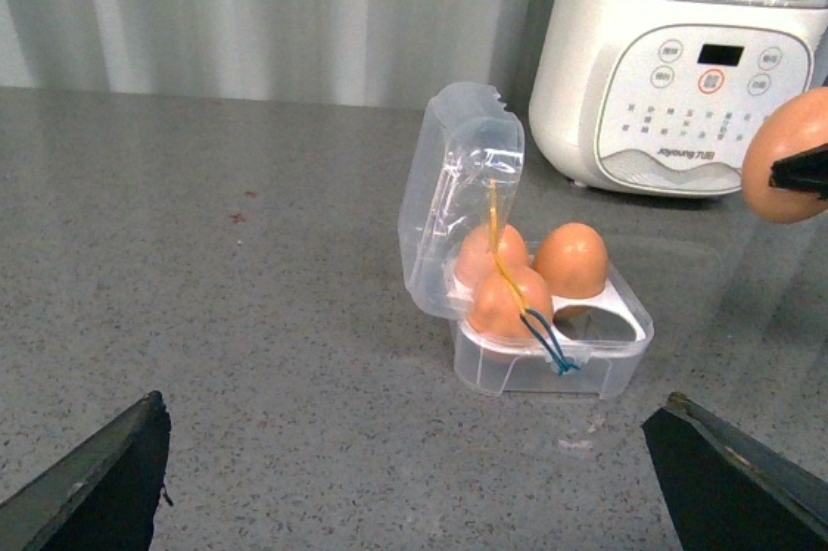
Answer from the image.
Measure the sideways offset of the egg at x=796, y=127 from the jaws. -> Centering the tool tip on the egg at x=796, y=127 calls for a sideways translation of 19.6cm to the right.
Report the distance the egg at x=796, y=127 lies ahead of the fingertips along the gripper's heading. -> Moving straight along its axis, the tool tip reaches the level of the egg at x=796, y=127 after 19.3cm.
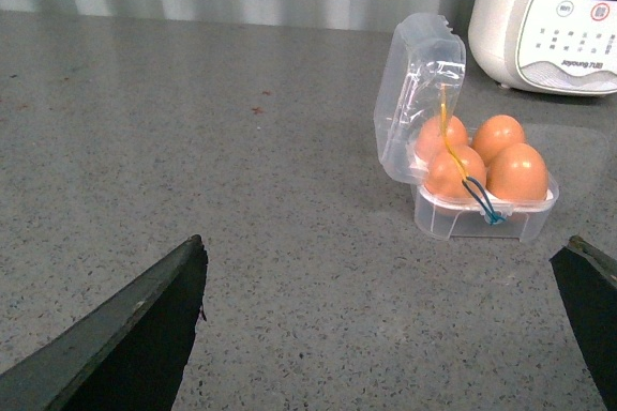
Measure the sideways offset of the egg at x=517, y=171 from the jaws. -> Centering the tool tip on the egg at x=517, y=171 calls for a sideways translation of 11.2cm to the right.
Report the distance the egg at x=517, y=171 lies ahead of the fingertips along the gripper's heading. -> Moving straight along its axis, the tool tip reaches the level of the egg at x=517, y=171 after 17.2cm.
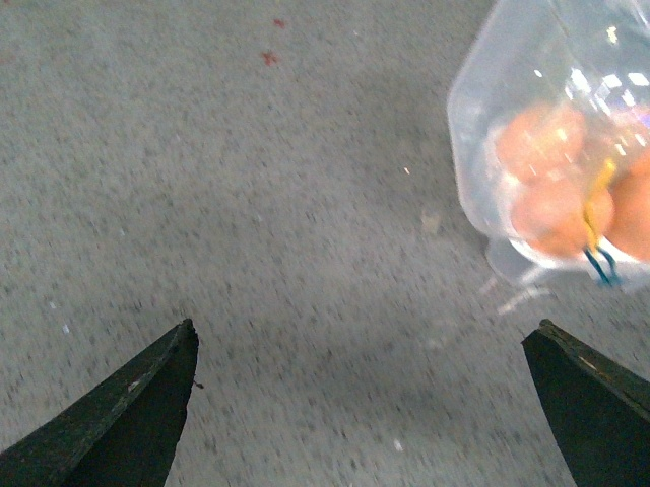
Measure the sideways offset of the egg at x=628, y=233 from the jaws. -> Centering the tool tip on the egg at x=628, y=233 calls for a sideways translation of 14.0cm to the right.
Report the distance the egg at x=628, y=233 lies ahead of the fingertips along the gripper's heading. -> Moving straight along its axis, the tool tip reaches the level of the egg at x=628, y=233 after 9.7cm.
